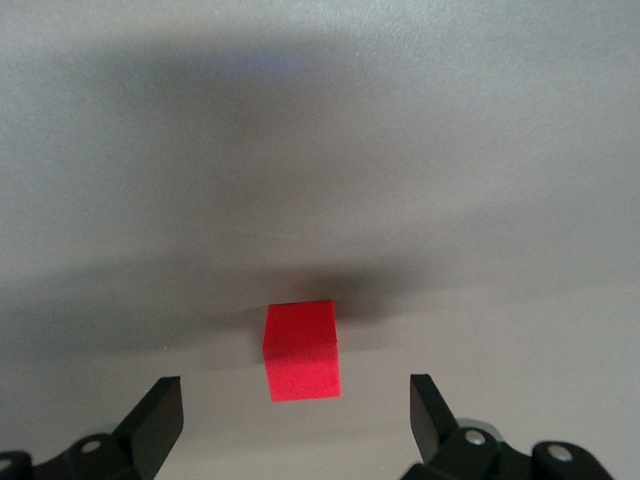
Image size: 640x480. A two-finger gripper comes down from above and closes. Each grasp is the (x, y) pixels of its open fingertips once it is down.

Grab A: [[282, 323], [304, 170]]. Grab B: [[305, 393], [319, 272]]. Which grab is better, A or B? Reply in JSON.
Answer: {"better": "B", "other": "finger_hits_object"}

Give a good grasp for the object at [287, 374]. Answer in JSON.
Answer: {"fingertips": [[250, 343], [357, 333]]}

